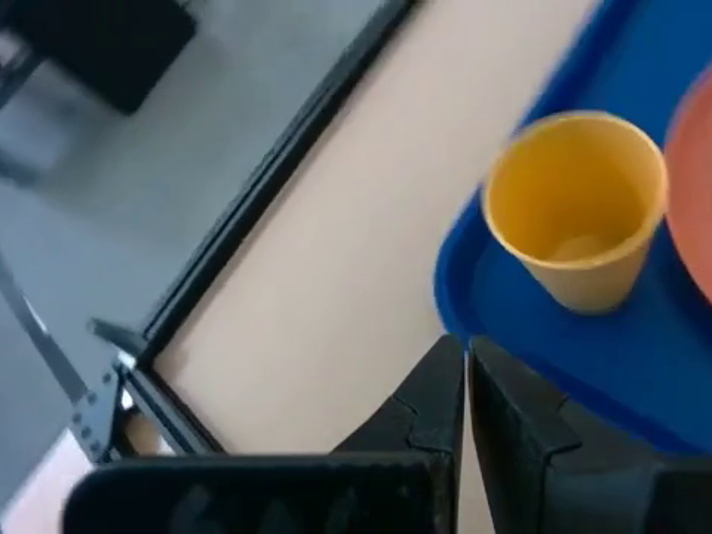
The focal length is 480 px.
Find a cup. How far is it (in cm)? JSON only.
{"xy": [576, 183], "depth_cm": 29.4}
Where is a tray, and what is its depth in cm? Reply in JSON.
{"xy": [656, 364], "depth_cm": 31.4}
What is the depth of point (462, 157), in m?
0.439
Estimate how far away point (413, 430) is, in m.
0.063
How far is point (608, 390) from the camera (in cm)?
31.9
